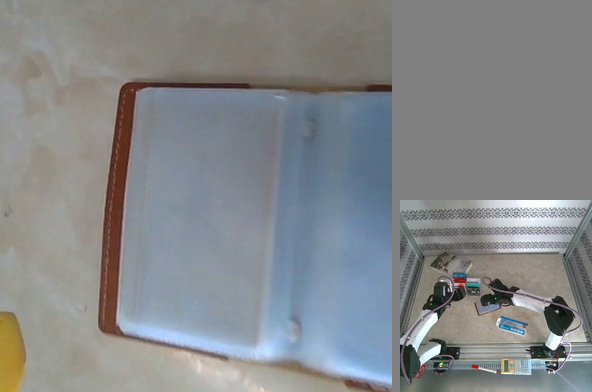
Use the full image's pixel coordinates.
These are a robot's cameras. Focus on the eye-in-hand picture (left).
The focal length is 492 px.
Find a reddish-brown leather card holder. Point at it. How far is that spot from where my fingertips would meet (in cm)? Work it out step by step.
Where the fingertips would meet: at (252, 338), depth ≈ 9.3 cm
Reddish-brown leather card holder: at (324, 224), depth ≈ 16.8 cm
Ahead = object depth − fingertip depth = 16.8 − 9.3 = 7.5 cm
Right of the fingertips ≈ 2.5 cm
Down from the fingertips ≈ -1.1 cm
Distance = √(ahead² + right² + down²) = √(7.5² + 2.5² + (-1.1)²) = 8.0 cm
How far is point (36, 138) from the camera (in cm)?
22.2
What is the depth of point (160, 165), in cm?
18.8
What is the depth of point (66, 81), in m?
0.219
